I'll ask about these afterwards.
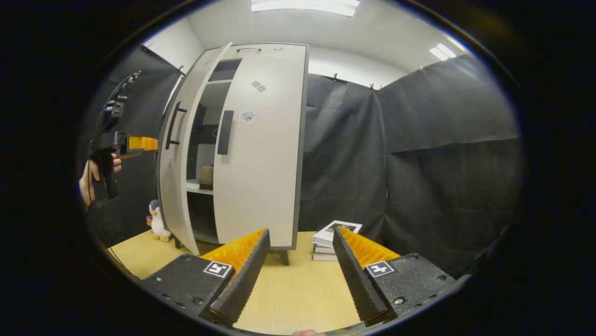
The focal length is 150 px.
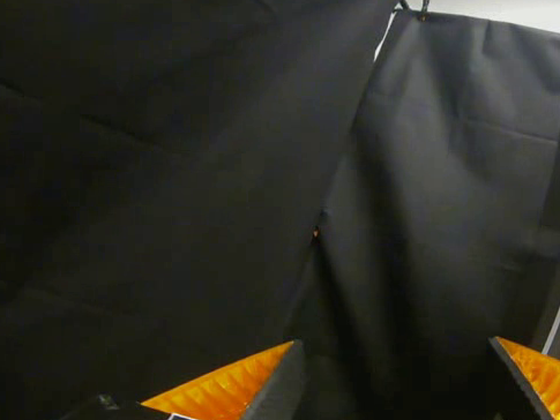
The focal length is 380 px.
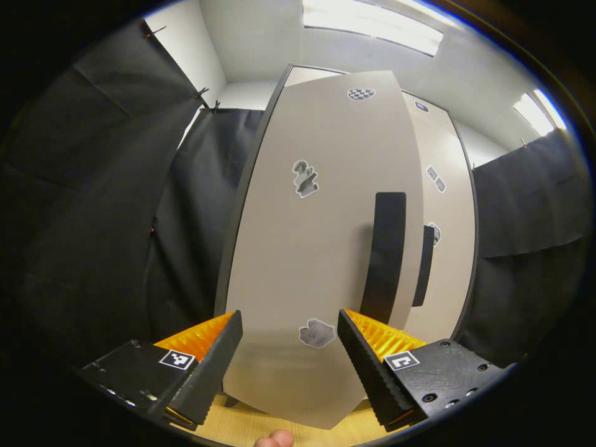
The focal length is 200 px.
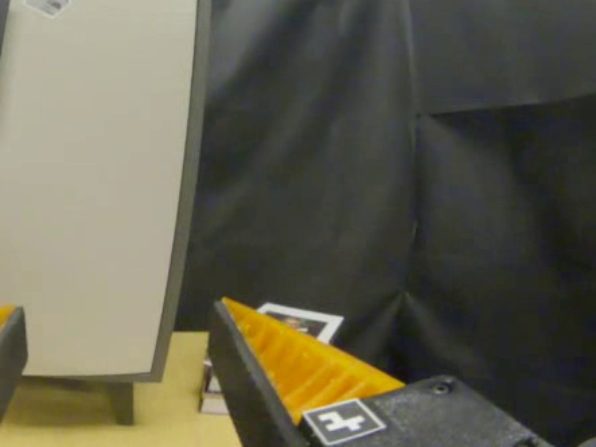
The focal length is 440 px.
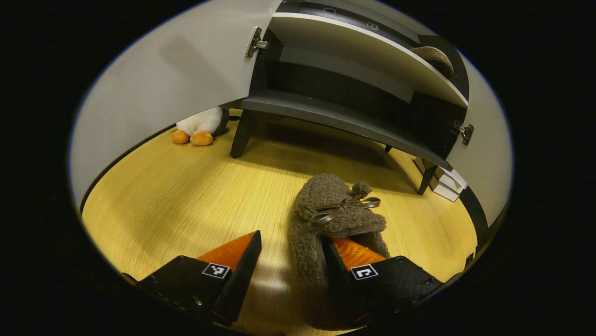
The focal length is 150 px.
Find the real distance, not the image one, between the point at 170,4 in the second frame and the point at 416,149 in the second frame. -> about 67.2cm
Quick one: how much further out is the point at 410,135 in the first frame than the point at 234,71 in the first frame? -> about 27.9cm
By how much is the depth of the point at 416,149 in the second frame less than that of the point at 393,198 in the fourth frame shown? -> 37.0cm
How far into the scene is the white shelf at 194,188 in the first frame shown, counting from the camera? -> about 40.7cm
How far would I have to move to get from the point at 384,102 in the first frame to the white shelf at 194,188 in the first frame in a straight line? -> about 144.9cm
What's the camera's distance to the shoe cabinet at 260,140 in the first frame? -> about 42.1cm
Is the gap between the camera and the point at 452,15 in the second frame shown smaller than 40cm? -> no
